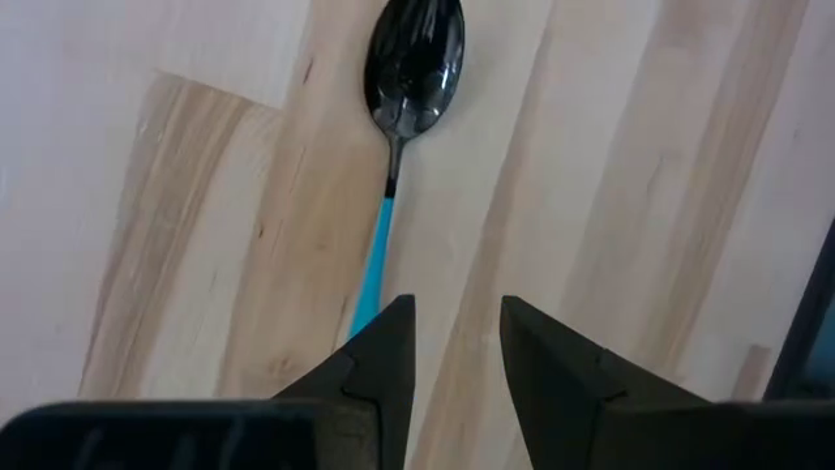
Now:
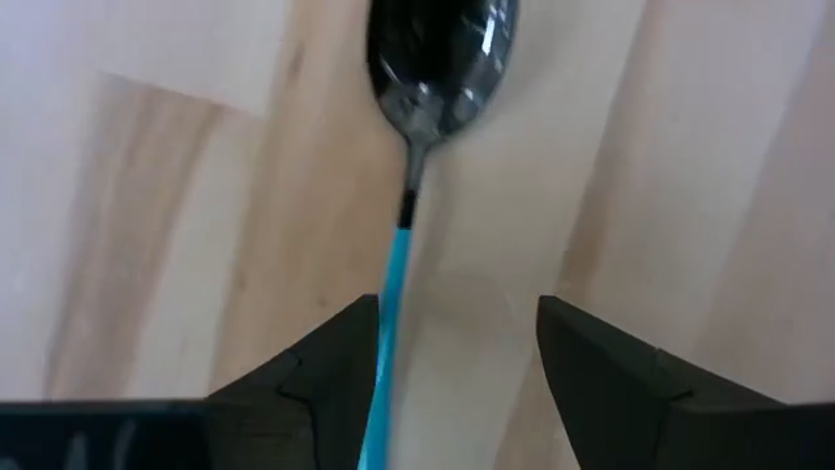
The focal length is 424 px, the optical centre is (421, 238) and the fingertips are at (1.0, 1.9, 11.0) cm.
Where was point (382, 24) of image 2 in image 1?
[379, 59]
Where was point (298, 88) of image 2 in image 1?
[307, 92]
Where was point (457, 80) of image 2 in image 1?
[425, 100]
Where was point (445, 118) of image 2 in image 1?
[418, 125]
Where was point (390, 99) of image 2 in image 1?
[384, 111]
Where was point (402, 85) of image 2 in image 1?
[390, 101]
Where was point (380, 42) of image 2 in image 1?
[379, 72]
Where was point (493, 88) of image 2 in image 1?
[446, 105]
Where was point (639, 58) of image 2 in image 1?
[536, 88]
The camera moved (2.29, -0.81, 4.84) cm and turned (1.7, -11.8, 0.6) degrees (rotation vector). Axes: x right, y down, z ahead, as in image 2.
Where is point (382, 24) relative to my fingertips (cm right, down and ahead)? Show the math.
Match in image 1: (379, 59)
Lens distortion: small
Without the rotation = (379, 59) rotated by (-1.7, 11.8, -0.6) degrees = (465, 74)
Parallax in x = 465 - 382 = 83 px
Pixels from centre = 465 - 421 = 44 px
Depth = (focal length × move right - pixels from centre × move ahead) / parallax = (424 × 2.29 - 44 × 4.84) / 83 = (970.96 - 212.96) / 83 = 758 / 83 = 9.1 cm
Right of the camera = (x - centre x) × depth / focal length = (382 - 421) × 9.1 / 424 = -0.8 cm
Down from the camera = (y - centre y) × depth / focal length = (24 - 238) × 9.1 / 424 = -4.6 cm
Offset = (right, down, depth) - fingertips = (-0.8, -4.6, 9.1) - (1.0, 1.9, 11.0) = (-1.8, -6.5, -1.9) cm
Would closing now pinch that exact spot? no
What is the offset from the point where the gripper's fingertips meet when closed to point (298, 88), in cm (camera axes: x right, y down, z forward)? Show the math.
Match in image 1: (307, 92)
Lens distortion: small
Without the rotation = (307, 92) rotated by (-1.7, 11.8, -0.6) degrees = (396, 111)
Parallax in x = 396 - 298 = 98 px
Pixels from centre = 396 - 421 = -25 px
Depth = (focal length × move right - pixels from centre × move ahead) / parallax = (424 × 2.29 - (-25) × 4.84) / 98 = (970.96 - (-121)) / 98 = 1091.96 / 98 = 11.1 cm
Right of the camera = (x - centre x) × depth / focal length = (298 - 421) × 11.1 / 424 = -3.2 cm
Down from the camera = (y - centre y) × depth / focal length = (88 - 238) × 11.1 / 424 = -3.9 cm
Offset = (right, down, depth) - fingertips = (-3.2, -3.9, 11.1) - (1.0, 1.9, 11.0) = (-4.2, -5.8, 0.1) cm
Would closing now pinch that exact spot? no
